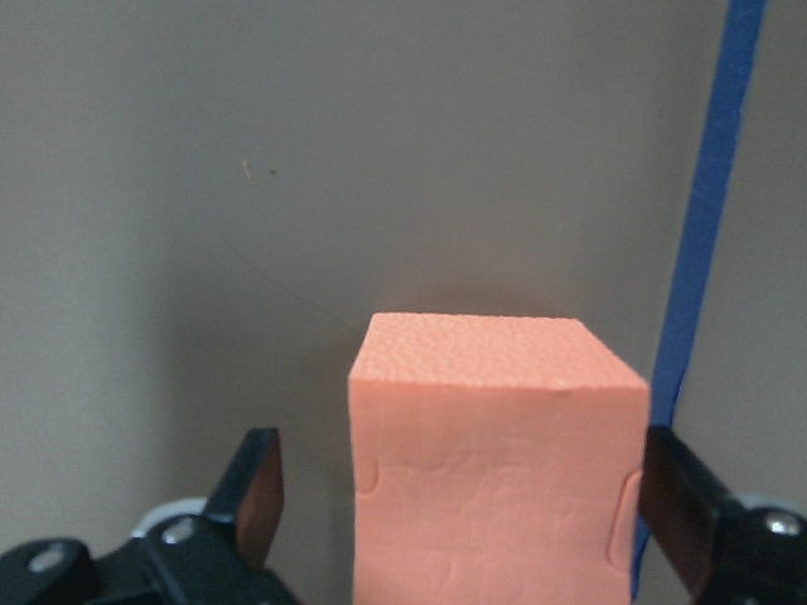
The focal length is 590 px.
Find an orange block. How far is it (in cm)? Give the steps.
Position in the image: (497, 427)
Endpoints: (353, 459), (641, 459)
Size in pixels = 641 − 353 = 288 px
Physical size ≈ 5.8 cm
Distance = focal length × physical size / size in pixels = 590 × 5.8 / 288 = 11.9 cm
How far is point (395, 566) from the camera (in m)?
0.123
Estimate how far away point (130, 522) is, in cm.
19.4
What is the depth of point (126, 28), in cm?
16.2
